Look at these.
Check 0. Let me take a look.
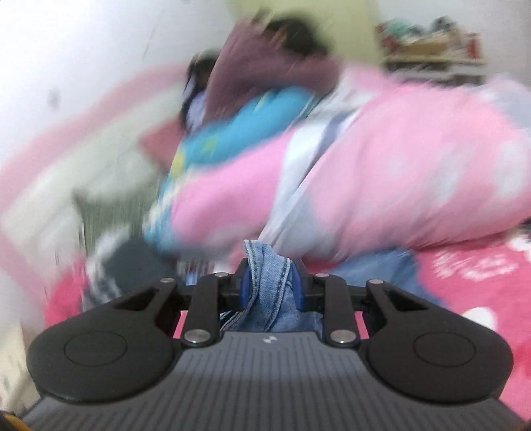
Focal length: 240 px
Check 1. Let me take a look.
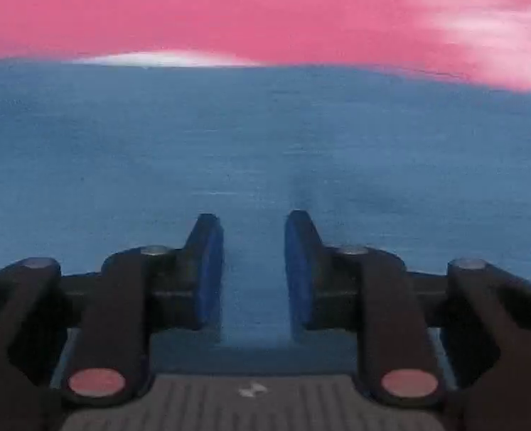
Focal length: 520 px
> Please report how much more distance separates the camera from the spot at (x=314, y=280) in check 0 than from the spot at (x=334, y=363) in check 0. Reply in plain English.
Looks like 0.053 meters.
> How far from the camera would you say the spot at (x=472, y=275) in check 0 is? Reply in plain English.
That's 0.358 meters.
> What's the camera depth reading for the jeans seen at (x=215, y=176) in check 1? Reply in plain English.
I'd estimate 0.176 meters.
